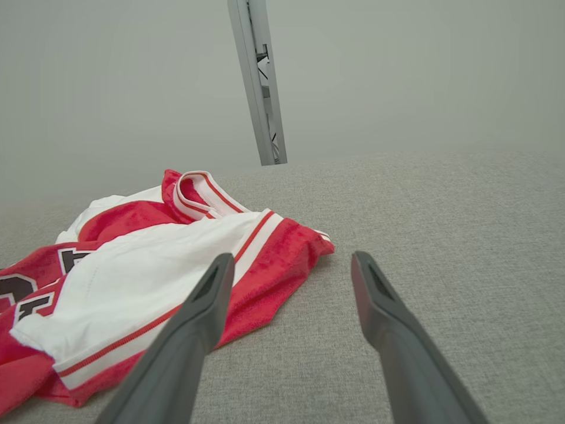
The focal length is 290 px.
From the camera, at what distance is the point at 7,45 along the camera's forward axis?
561mm

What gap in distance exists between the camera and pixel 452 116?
2.017ft

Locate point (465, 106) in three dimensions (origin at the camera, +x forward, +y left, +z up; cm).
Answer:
(60.1, -38.9, 22.3)

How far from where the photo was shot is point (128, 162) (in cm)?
69.4

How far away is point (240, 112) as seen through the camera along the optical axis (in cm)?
63.8

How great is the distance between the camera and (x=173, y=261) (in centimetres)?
19.6

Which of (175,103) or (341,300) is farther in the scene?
(175,103)

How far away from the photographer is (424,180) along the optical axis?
0.322m

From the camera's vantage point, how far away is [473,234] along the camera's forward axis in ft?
0.762

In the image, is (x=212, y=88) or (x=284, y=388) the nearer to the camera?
(x=284, y=388)

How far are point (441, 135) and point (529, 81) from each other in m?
0.189

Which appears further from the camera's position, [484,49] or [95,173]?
[95,173]

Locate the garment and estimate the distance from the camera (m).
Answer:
[135,264], 0.194 m

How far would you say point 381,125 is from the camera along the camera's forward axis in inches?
25.20

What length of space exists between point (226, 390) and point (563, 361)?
0.179m

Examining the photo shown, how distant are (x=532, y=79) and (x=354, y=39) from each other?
373 millimetres

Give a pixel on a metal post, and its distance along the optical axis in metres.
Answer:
(259, 88), 0.613 metres

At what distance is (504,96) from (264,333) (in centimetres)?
69.5

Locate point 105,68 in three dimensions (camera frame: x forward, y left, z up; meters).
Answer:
(0.587, 0.361, 0.294)
